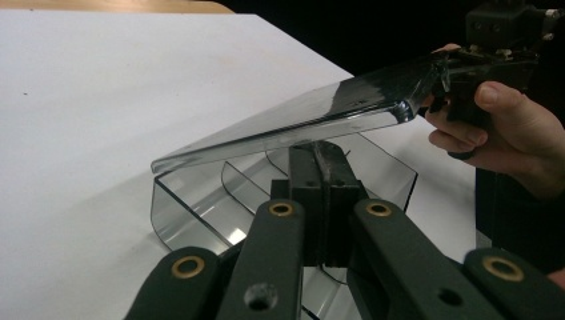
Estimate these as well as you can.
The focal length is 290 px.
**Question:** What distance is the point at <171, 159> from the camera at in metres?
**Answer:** 0.154

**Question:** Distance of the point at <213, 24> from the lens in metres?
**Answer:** 0.473

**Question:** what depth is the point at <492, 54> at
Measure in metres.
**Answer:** 0.253

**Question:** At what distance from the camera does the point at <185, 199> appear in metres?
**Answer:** 0.194

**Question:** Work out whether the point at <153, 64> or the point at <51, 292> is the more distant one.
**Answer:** point at <153, 64>

